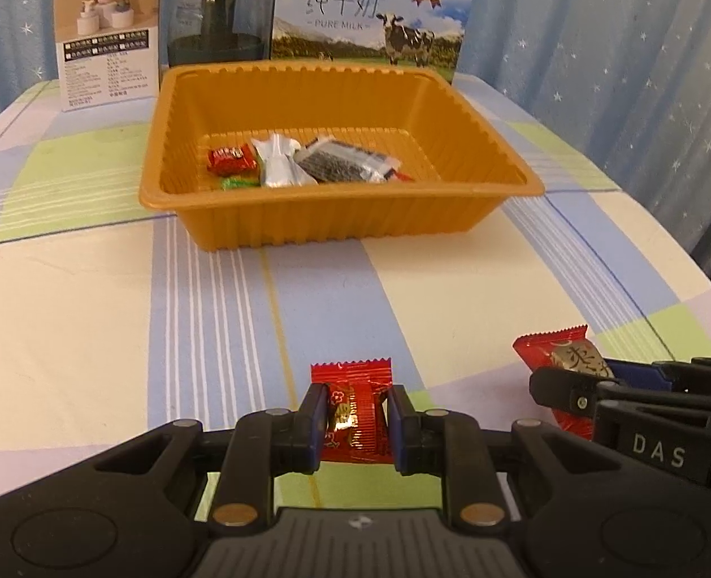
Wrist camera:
(1) How far is the small red candy at (356, 414) from where the picture was taken? Answer in mm. Roughly is fine. Tell me briefly.
Solution: That's 146 mm.
(2) Need the closer of point (643, 448) and point (393, 341) to the camera. Tell me briefly.
Solution: Point (643, 448) is closer.
(3) Work out which of point (289, 513) and point (638, 72) is closer to the camera. Tell me briefly.
Solution: Pretty sure it's point (289, 513).
(4) Tell me the distance from the viewpoint to point (517, 382). Answer in mm. Roughly is fine. Tell me briefly.
Solution: I'd estimate 238 mm.
(5) Please report the distance between the lens and point (545, 64). Answer in mm. Roughly is fine. Tell me briefly.
Solution: That's 725 mm.
(6) Less than 130 mm between the lens and point (255, 280)? (yes/no)
Solution: No
(7) How far is it from point (255, 280) over to point (545, 64)? Answer in mm. Roughly is fine. Tell me briefly.
Solution: Close to 795 mm.
(8) How far is the small red candy at (356, 414) from point (393, 341)? Answer in mm. Roughly is fine. Tell me briefly.
Solution: About 104 mm apart.
